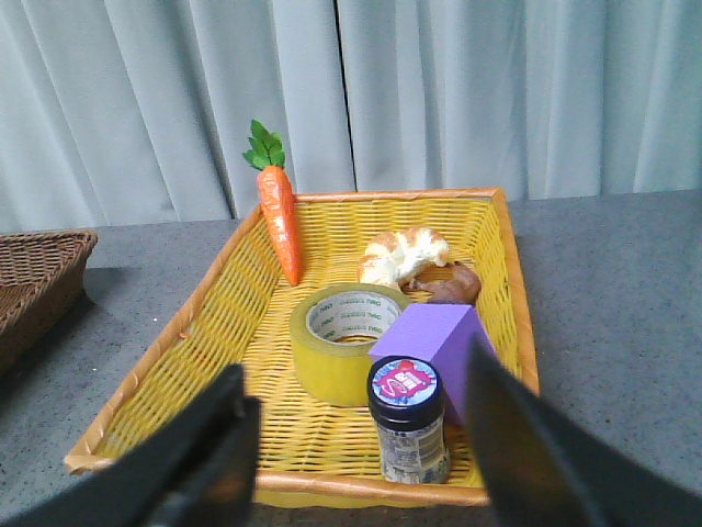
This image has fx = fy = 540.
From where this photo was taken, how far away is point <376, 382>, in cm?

33.9 cm or so.

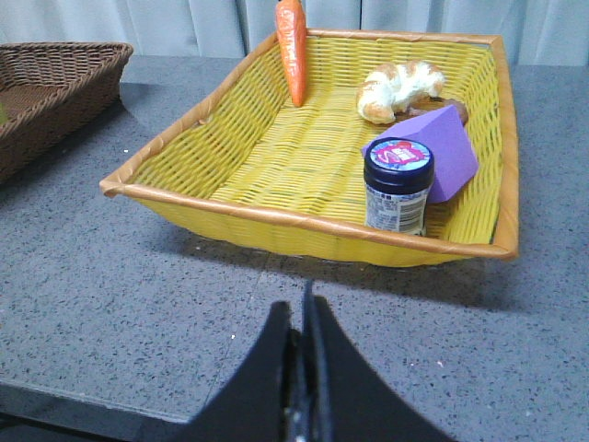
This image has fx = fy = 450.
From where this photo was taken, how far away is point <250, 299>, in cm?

33.1 cm or so.

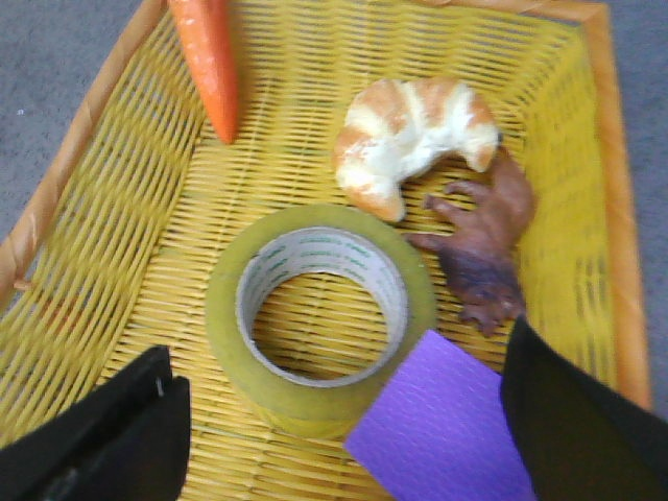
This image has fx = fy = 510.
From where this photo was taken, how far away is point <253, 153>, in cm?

34.7 cm or so.

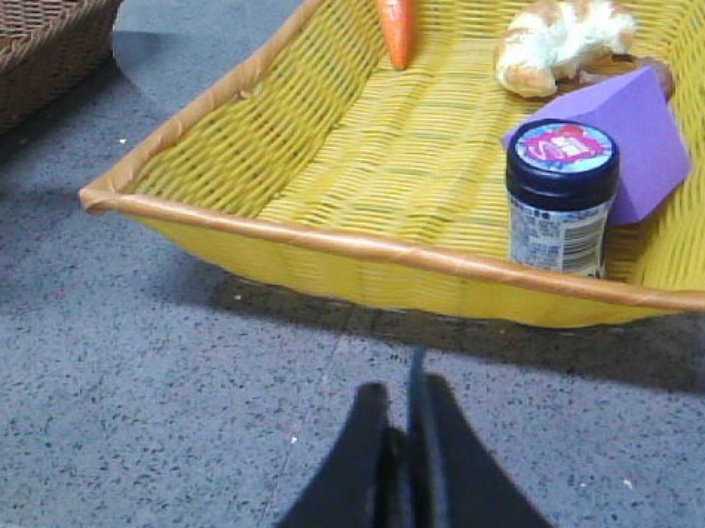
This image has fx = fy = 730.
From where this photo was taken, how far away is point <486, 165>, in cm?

45.4 cm or so.

